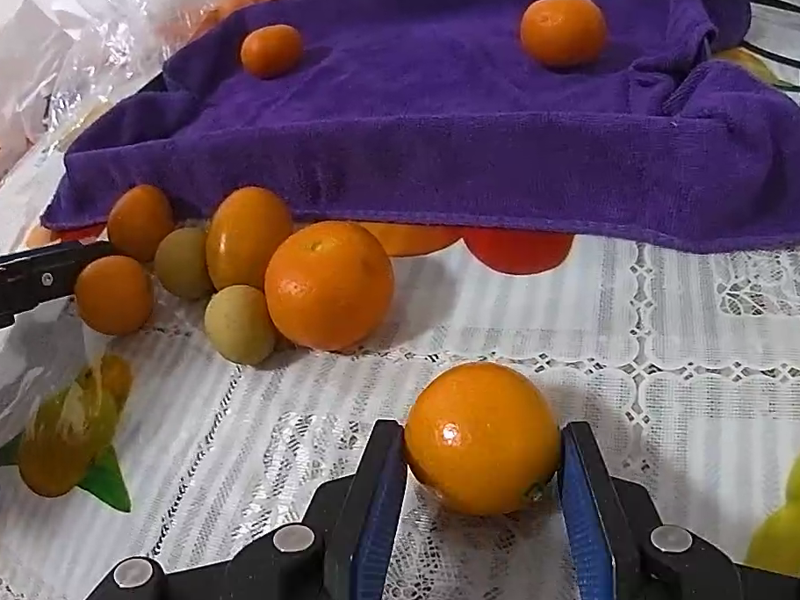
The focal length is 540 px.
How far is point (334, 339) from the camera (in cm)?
15.2
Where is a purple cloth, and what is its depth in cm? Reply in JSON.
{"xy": [385, 63], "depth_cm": 29.3}
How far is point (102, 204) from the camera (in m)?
0.24
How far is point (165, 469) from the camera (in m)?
0.14
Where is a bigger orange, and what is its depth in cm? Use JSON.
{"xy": [332, 277], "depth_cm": 14.8}
